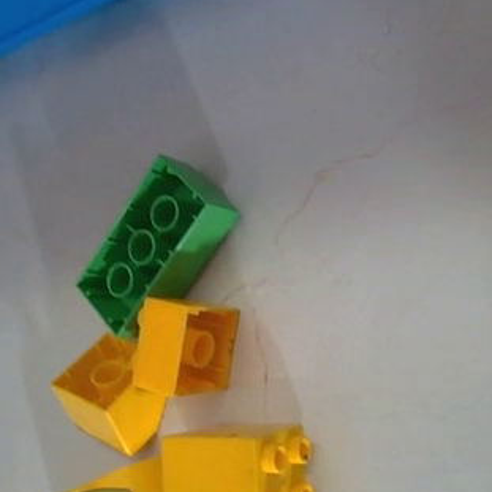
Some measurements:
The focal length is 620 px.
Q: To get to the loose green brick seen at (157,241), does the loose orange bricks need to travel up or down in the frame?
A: up
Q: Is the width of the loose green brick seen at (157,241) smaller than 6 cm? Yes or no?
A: Yes.
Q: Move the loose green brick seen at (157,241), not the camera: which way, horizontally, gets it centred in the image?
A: right
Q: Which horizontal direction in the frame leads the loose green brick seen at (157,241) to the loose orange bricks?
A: right
